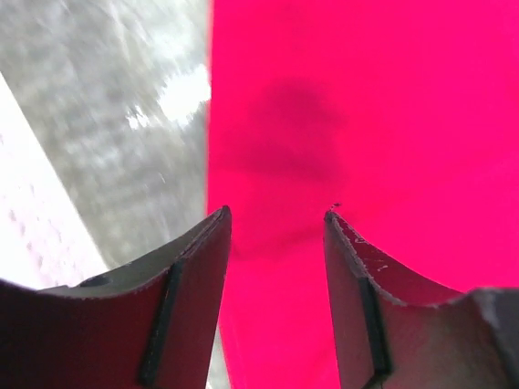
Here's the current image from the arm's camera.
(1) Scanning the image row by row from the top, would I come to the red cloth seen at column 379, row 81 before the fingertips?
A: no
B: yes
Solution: B
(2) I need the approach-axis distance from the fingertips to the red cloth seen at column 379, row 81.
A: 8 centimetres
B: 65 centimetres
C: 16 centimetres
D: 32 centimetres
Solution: A
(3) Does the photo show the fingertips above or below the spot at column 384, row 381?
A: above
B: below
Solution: A
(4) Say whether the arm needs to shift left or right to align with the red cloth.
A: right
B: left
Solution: A
